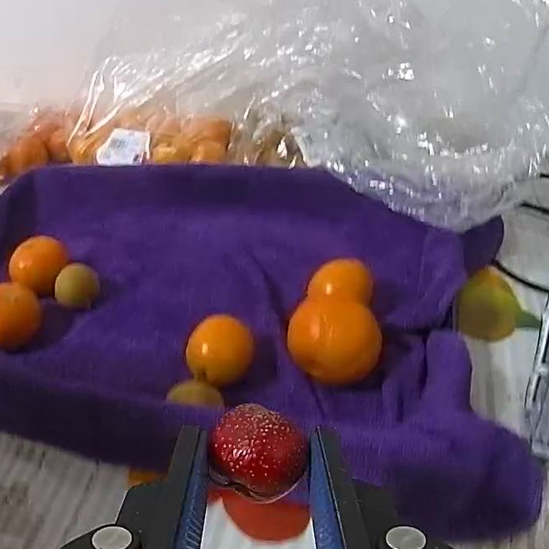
* **the larger orange at (333, 336)/the purple towel farther from lens:** the purple towel
* **the larger orange at (333, 336) real width:** 4.3 cm
